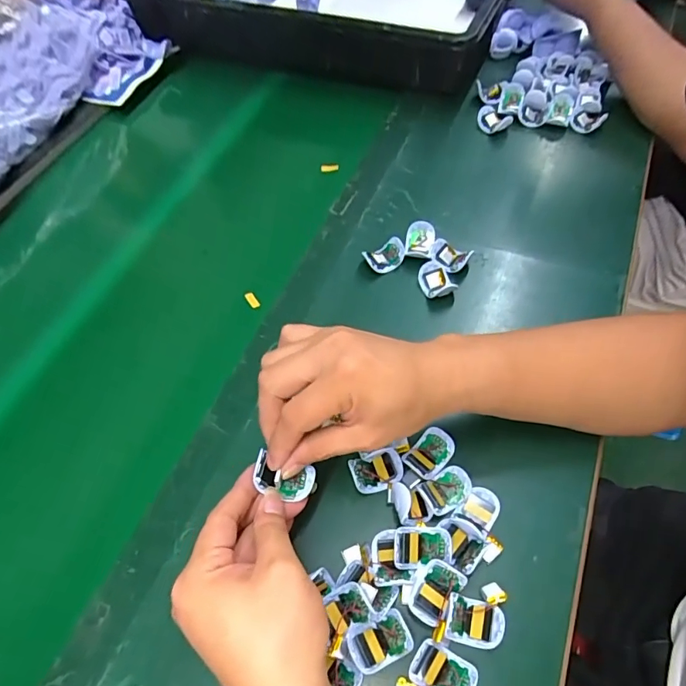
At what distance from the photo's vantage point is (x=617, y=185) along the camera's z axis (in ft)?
1.90

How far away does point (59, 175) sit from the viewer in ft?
2.48

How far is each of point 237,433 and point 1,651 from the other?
616 millimetres

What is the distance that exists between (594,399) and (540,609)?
0.17 meters

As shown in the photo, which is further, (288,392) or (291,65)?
(291,65)

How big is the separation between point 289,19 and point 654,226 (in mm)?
620

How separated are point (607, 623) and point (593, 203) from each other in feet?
1.54

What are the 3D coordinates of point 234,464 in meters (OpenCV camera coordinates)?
(-0.090, 0.105, 0.393)

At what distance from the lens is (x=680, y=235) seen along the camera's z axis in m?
0.73

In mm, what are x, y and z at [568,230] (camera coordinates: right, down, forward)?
(258, -123, 537)

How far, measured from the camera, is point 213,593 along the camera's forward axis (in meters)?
0.24

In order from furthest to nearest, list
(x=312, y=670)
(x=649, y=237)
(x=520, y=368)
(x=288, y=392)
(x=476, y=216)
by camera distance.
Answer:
(x=649, y=237) > (x=476, y=216) > (x=520, y=368) > (x=288, y=392) > (x=312, y=670)

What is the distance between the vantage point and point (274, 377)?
303 millimetres

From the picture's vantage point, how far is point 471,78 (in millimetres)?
684

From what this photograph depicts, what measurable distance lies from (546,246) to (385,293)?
18.7 cm

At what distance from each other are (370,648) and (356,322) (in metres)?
0.29

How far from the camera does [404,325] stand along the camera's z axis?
0.48m

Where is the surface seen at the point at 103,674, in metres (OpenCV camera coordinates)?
(-0.165, 0.231, 0.308)

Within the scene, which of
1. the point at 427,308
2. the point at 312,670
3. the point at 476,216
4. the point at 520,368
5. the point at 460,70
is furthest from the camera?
the point at 460,70

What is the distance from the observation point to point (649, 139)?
605mm

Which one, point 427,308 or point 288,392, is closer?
point 288,392

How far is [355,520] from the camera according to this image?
383 millimetres

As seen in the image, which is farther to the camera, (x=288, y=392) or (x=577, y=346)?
(x=577, y=346)
